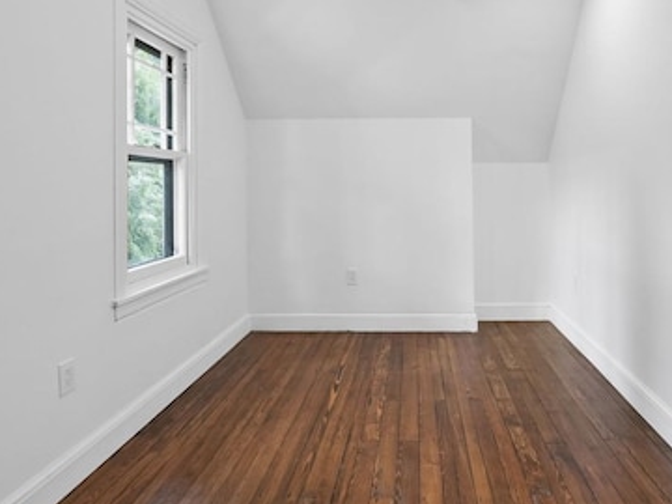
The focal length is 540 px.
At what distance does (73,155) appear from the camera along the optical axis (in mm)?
2105

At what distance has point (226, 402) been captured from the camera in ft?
9.64

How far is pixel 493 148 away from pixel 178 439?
309cm

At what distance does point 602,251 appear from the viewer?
3086 mm

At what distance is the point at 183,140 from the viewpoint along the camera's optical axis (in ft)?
10.3

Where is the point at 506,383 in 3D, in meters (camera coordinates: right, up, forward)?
(0.97, -0.73, 3.04)

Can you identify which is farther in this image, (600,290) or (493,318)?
(493,318)

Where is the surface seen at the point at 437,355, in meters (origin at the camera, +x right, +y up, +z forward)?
(0.68, -0.67, 3.59)

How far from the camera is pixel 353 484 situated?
6.86 feet

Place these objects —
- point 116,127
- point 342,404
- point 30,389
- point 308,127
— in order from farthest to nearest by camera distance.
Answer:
point 308,127 > point 342,404 > point 116,127 > point 30,389

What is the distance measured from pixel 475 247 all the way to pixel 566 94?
4.59ft

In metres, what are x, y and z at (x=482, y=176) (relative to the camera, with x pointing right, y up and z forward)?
(1.23, 0.64, 4.37)

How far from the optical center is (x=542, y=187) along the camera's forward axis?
169 inches

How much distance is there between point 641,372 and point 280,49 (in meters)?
2.92

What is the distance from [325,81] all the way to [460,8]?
1.07 m

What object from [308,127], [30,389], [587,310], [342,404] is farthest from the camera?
[308,127]

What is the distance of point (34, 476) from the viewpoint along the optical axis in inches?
77.3

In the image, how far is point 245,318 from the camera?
13.7 feet

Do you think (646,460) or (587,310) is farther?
(587,310)

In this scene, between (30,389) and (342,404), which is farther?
(342,404)

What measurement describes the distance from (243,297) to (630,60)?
3.01 metres

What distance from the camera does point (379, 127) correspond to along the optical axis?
4079mm

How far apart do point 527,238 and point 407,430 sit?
2402 mm
